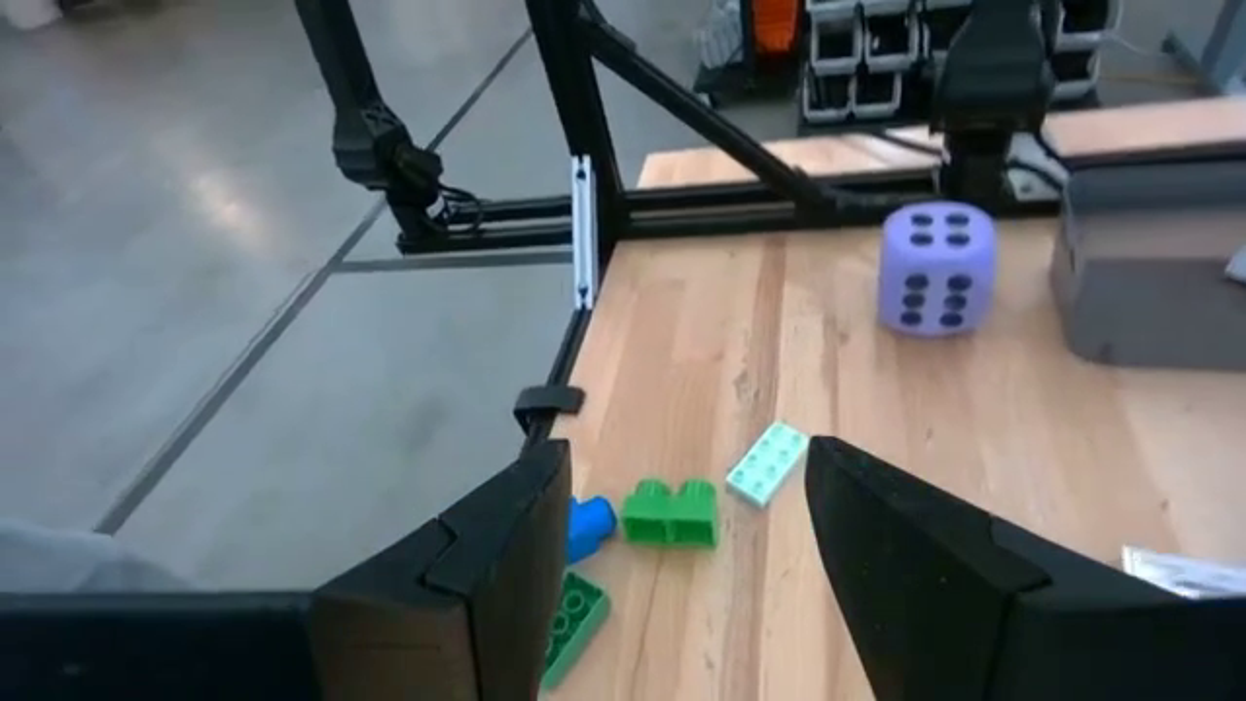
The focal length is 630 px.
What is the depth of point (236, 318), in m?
2.350
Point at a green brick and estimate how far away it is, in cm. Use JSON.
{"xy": [586, 602], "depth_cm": 39.7}
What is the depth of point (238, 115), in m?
3.920
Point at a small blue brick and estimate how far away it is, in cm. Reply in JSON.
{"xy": [590, 526], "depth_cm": 42.9}
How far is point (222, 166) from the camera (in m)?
3.442
